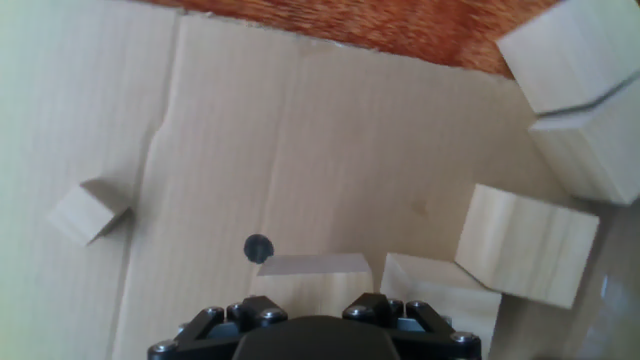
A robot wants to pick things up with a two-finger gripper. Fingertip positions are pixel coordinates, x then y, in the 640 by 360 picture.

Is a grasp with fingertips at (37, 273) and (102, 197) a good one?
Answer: No

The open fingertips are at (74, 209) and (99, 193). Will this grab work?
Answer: No

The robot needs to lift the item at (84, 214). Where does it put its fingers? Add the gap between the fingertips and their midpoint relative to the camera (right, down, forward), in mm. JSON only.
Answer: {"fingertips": [[64, 183], [127, 235]], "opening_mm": 53, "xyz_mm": [-154, 23, 308]}

